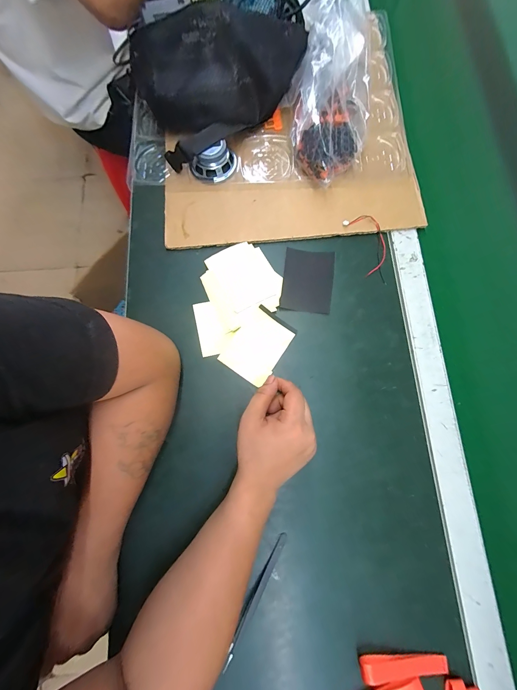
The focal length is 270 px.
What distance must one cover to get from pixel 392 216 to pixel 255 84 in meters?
0.290

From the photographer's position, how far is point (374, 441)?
34.9cm

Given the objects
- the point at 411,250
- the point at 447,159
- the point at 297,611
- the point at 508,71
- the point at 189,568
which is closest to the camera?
the point at 189,568

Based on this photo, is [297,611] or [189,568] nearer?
[189,568]

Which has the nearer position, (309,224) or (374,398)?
(374,398)

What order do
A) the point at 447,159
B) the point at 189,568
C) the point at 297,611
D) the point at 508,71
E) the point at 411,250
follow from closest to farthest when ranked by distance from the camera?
the point at 189,568 → the point at 297,611 → the point at 411,250 → the point at 508,71 → the point at 447,159

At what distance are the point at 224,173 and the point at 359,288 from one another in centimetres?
27.7

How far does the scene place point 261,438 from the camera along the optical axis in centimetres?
28.9

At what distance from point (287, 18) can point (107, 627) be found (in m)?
0.824

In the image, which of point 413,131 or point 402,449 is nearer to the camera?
point 402,449

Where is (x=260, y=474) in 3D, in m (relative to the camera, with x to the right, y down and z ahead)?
(0.002, 0.135, 0.282)

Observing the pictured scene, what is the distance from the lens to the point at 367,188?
41.8 centimetres

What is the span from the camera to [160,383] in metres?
0.297

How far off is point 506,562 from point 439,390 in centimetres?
75.5

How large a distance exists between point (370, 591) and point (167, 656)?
0.737ft

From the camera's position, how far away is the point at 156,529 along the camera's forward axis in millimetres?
334

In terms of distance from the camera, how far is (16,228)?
4.355 feet

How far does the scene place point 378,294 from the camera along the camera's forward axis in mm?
389

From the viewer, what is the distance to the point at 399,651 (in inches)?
11.54

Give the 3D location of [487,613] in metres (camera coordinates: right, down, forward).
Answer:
(0.257, 0.301, 0.301)

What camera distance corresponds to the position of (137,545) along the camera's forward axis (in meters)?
0.332

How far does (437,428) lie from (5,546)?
441mm

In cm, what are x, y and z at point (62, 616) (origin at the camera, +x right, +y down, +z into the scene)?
(-18.6, 25.8, 25.5)
